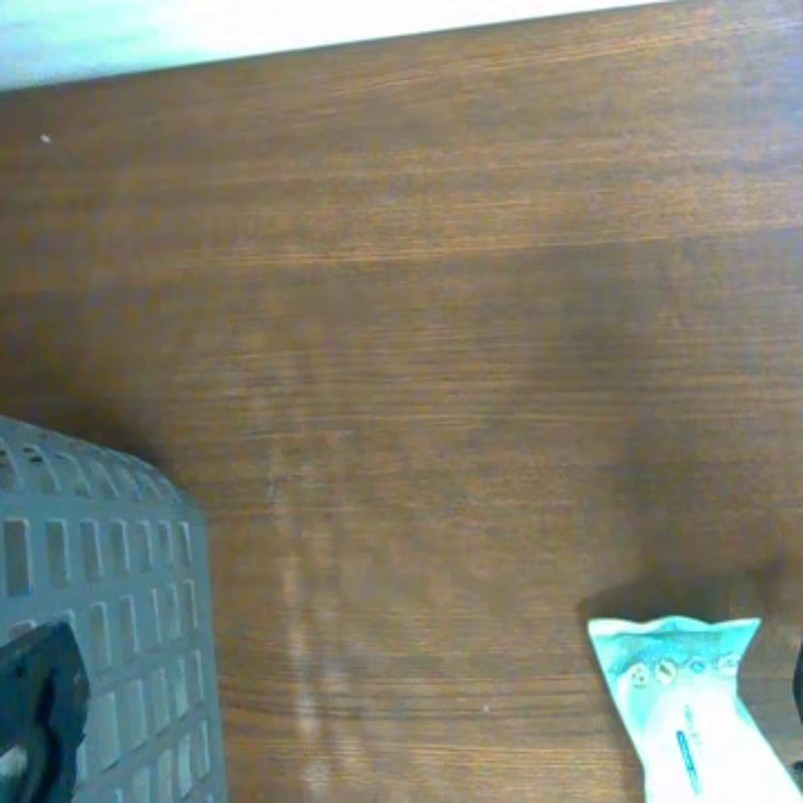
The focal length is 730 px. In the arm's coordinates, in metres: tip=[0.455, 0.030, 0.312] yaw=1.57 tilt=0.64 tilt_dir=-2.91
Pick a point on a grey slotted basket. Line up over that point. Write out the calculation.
Grey slotted basket: at (10, 527)
Spot straight below the gripper: (540, 555)
Error right in the picture ≈ -0.181 m
Error up in the picture ≈ 0.014 m
Picture right, in the arm's axes = (cos(yaw), sin(yaw)) = (cos(1.57), sin(1.57)) = (0.001, 1.000)
Picture up, in the arm's axes = (-sin(yaw), cos(yaw)) = (-1.000, 0.001)
Move = error right · picture right + error up · picture up = -0.181 · (0.001, 1.000) + 0.014 · (-1.000, 0.001) = (-0.014, -0.181) m
Target = tip + move = (0.455, 0.030) + (-0.014, -0.181) = (0.441, -0.151) m
Length of the move = √((-0.014)² + (-0.181)²) = 0.182 m
Lined up before the move (within 0.02 m)? 0.182 ≥ 0.02, so no
